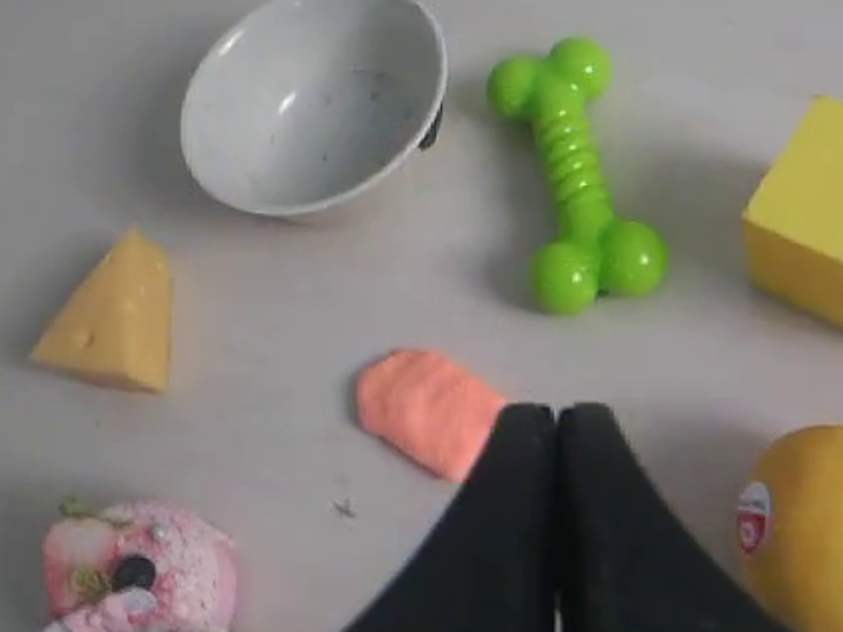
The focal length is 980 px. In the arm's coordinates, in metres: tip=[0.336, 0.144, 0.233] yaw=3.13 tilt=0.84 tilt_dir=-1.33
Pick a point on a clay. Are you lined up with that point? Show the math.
Clay: pixel (425, 407)
Where the gripper would land, going straight down: (733, 611)
Offset right in the image ≈ -0.116 m
Offset up in the image ≈ 0.076 m
Image right, in the arm's axes = (cos(yaw), sin(yaw)) = (cos(3.13), sin(3.13)) = (-1.000, 0.012)
Image up, in the arm's axes = (-sin(yaw), cos(yaw)) = (-0.012, -1.000)
Move = offset right × image right + offset up × image up = -0.116 × (-1.000, 0.012) + 0.076 × (-0.012, -1.000) = (0.115, -0.077) m
New position = tip + move = (0.336, 0.144) + (0.115, -0.077) = (0.451, 0.067) m
Length of the move = √(0.115² + (-0.077)²) = 0.138 m
Lined up (within 0.02 m)? 0.138 ≥ 0.02, so no
